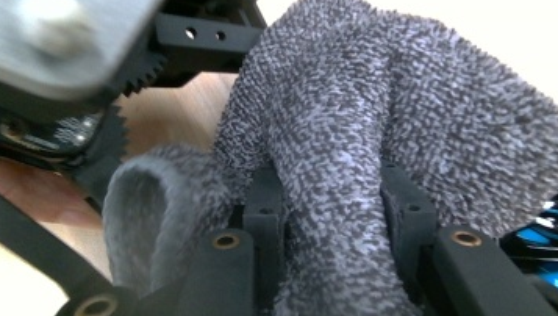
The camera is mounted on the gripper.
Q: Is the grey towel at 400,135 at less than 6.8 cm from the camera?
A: no
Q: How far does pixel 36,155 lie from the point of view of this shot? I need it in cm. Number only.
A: 8.2
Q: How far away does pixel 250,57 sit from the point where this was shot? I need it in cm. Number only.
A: 10.3
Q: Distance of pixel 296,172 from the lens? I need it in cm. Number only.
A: 7.9
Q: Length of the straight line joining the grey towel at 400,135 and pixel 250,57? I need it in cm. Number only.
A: 4.9
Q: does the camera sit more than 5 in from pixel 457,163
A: no
